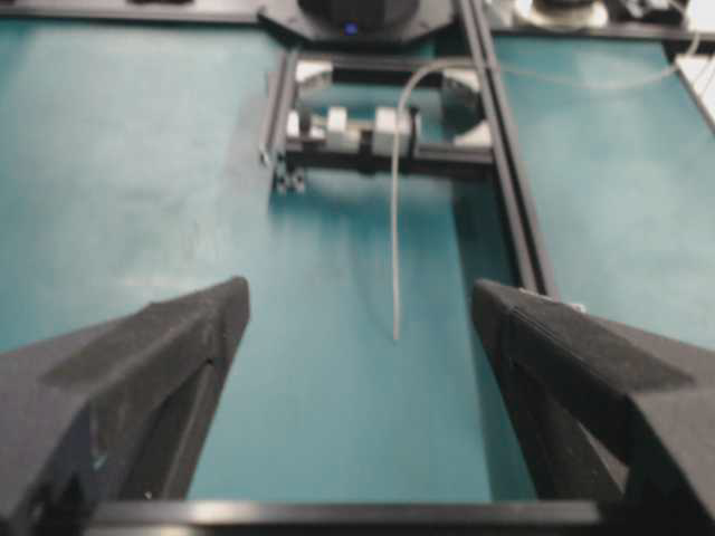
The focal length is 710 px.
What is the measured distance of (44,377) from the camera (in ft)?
0.30

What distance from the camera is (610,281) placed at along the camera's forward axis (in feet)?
1.54

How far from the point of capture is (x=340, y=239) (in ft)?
1.61

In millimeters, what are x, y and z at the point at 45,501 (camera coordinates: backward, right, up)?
(-85, -36, -29)

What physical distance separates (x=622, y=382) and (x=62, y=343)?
82mm

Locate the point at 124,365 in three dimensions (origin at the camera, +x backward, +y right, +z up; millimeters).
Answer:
(-99, -31, -14)

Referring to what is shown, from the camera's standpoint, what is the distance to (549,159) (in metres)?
0.57

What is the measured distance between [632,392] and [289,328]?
347 millimetres

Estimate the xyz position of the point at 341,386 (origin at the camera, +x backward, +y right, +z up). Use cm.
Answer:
(-40.1, -0.3, -7.0)

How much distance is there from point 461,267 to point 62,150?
325 millimetres

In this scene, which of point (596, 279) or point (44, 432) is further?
point (596, 279)

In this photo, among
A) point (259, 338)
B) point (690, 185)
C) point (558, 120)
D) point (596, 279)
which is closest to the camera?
point (259, 338)

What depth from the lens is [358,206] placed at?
1.699ft

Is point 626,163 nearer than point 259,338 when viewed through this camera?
No

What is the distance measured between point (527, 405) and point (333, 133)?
1.240 ft

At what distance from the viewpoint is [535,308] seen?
0.14 metres

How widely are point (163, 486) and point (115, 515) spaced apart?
0.03m

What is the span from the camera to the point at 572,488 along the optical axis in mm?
123

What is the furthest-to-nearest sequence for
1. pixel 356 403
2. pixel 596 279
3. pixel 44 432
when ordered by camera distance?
pixel 596 279
pixel 356 403
pixel 44 432

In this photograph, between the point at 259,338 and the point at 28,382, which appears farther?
the point at 259,338

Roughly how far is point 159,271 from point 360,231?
0.456ft

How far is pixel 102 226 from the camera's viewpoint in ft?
1.62

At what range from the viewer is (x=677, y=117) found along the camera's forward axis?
0.62 m
